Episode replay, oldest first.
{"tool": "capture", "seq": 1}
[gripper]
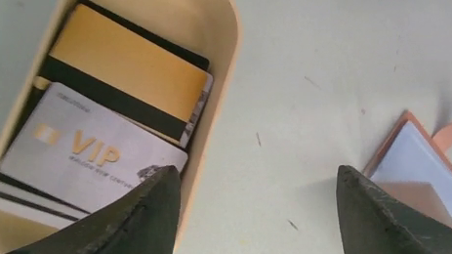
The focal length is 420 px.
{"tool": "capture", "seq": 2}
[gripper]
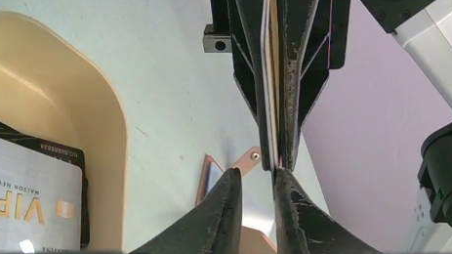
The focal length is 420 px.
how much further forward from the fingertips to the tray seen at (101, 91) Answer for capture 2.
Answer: 92 millimeters
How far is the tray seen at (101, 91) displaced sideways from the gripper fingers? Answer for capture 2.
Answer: 93 millimeters to the left
